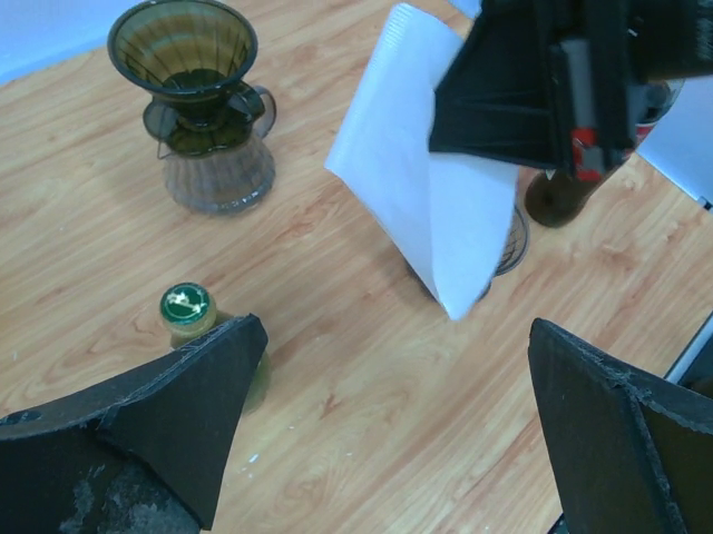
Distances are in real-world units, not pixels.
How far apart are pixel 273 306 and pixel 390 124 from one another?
0.920ft

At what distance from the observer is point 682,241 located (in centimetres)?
54.2

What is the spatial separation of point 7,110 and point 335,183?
356 mm

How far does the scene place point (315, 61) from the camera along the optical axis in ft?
2.028

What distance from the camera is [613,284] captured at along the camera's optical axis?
50.7 cm

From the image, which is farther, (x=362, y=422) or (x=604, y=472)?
(x=362, y=422)

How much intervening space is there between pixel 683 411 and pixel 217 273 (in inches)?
17.35

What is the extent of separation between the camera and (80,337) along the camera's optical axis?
0.435 metres

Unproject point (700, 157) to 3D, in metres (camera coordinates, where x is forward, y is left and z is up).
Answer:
(0.612, -0.464, 0.149)

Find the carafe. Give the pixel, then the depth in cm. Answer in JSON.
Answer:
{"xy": [183, 46], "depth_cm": 40.9}

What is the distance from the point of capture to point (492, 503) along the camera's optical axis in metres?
0.398

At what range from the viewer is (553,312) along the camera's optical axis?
0.485 meters

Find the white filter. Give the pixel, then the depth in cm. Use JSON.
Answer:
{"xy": [419, 205], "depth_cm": 22.7}

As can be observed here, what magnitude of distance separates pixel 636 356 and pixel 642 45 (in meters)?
0.421

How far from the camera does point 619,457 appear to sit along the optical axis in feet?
0.282

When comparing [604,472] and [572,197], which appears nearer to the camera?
[604,472]

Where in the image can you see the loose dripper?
(516,238)

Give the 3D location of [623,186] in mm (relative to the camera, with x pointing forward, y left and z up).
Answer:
(573, -332, 101)

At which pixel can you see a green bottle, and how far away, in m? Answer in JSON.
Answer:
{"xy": [188, 304], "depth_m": 0.260}

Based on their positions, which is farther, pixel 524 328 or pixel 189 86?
pixel 524 328

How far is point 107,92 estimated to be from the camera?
22.19 inches
